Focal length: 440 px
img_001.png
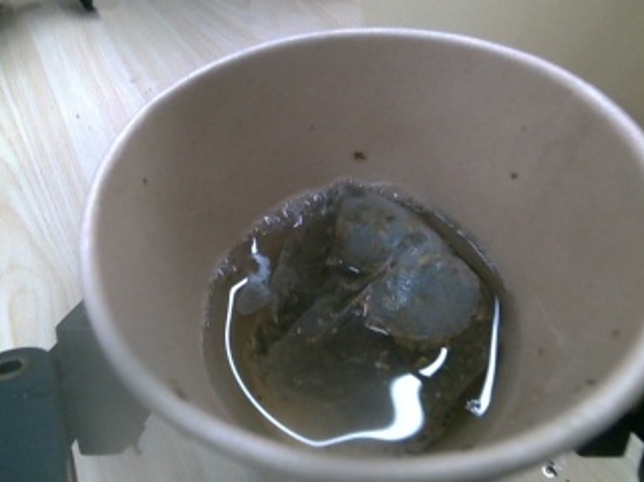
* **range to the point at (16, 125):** 8.4 in
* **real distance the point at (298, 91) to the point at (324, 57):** 0.3 in
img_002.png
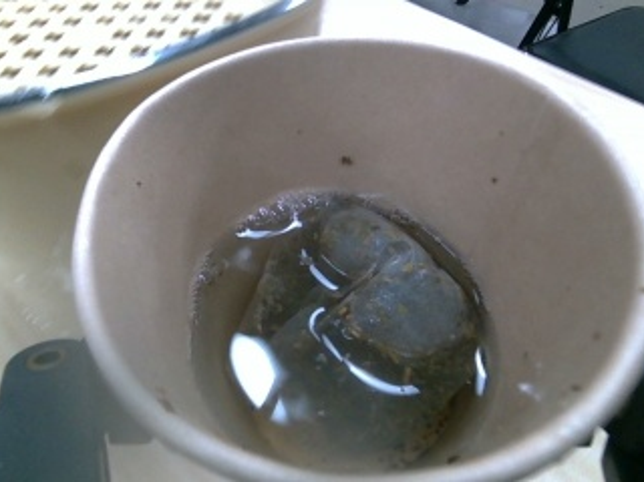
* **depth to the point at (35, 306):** 7.4 in
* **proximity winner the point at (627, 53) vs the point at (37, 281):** the point at (37, 281)
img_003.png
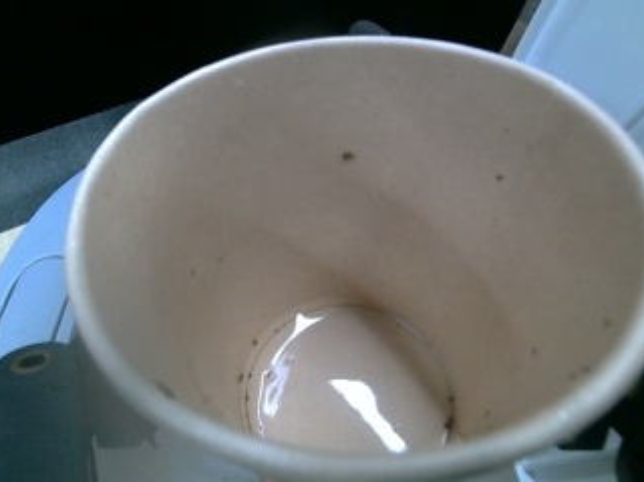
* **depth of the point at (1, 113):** 50.0 in
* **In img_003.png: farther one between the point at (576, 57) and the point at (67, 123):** the point at (67, 123)
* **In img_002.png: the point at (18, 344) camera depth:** 7.0 in
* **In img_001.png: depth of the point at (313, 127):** 3.0 in
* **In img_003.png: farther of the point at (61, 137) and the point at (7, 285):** the point at (61, 137)
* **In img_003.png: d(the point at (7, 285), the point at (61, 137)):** 63.3 in
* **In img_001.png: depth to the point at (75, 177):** 7.3 in
